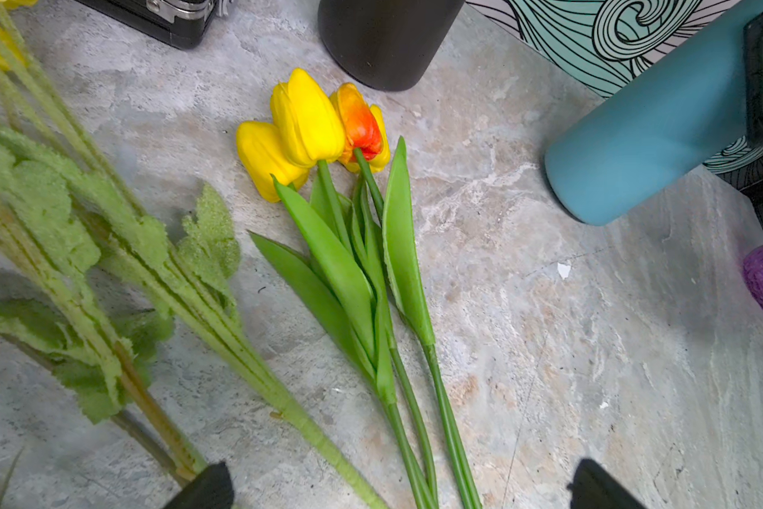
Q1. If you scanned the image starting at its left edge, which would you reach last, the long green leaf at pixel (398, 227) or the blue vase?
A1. The blue vase.

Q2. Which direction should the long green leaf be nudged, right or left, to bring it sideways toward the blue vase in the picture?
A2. Right.

